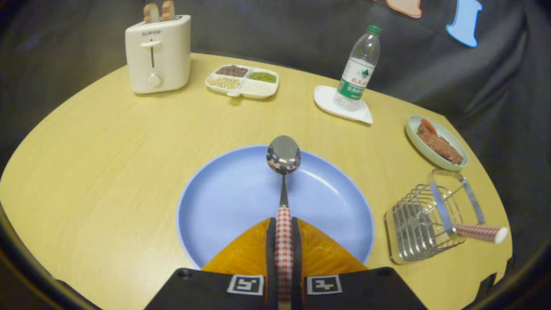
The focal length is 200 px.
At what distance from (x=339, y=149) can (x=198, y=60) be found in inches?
20.25

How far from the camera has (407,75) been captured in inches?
23.53

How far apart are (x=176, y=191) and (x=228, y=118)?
0.178m

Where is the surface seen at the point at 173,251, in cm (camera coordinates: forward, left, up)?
(16.2, 10.0, -11.0)

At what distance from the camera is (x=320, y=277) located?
0.232 feet

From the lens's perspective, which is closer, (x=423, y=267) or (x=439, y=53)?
(x=423, y=267)

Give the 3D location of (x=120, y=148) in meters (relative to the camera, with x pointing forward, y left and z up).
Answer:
(0.241, 0.231, 0.006)

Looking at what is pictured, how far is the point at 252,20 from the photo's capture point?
1.866 feet

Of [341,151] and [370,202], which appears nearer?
[370,202]

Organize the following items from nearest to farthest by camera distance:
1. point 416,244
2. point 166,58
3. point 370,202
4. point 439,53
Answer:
point 416,244 → point 370,202 → point 166,58 → point 439,53

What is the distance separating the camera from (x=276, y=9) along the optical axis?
1.722 ft

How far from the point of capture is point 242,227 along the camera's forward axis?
195mm

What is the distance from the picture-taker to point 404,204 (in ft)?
0.657

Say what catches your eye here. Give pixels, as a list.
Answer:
- worktop [101, 170]

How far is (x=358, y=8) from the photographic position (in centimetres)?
46.8

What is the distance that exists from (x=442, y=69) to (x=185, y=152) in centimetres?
88.8

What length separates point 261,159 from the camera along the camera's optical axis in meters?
0.261

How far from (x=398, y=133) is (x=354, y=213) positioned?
32.8cm
